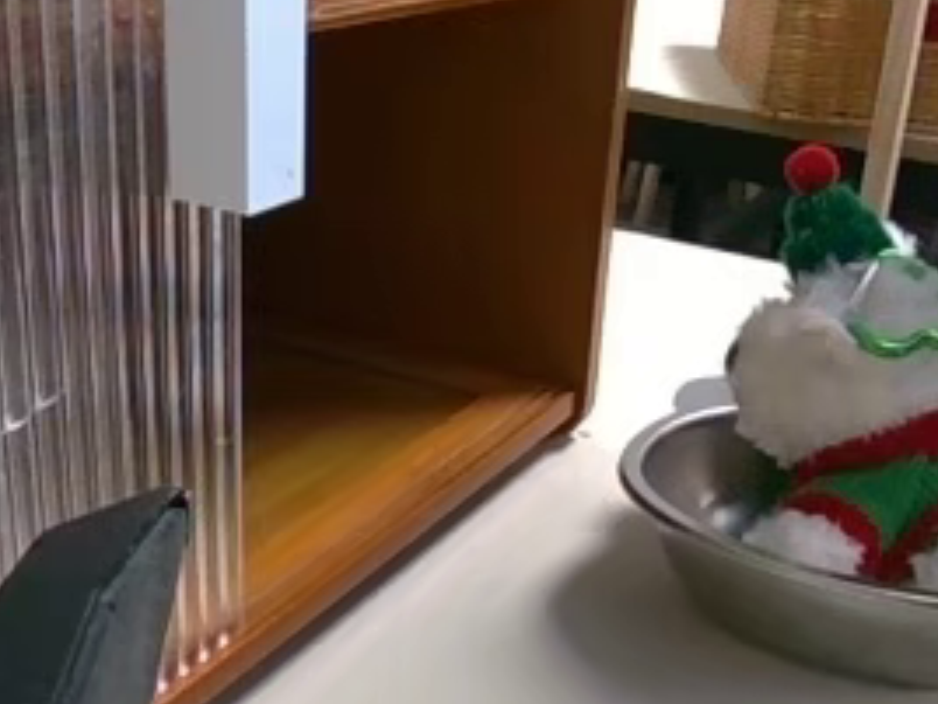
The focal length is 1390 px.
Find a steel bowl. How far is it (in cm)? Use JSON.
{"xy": [694, 478], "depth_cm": 42.3}
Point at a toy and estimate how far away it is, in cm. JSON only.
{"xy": [866, 390], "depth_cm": 36.6}
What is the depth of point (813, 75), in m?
1.011
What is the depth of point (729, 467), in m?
0.424
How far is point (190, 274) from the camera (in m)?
0.295
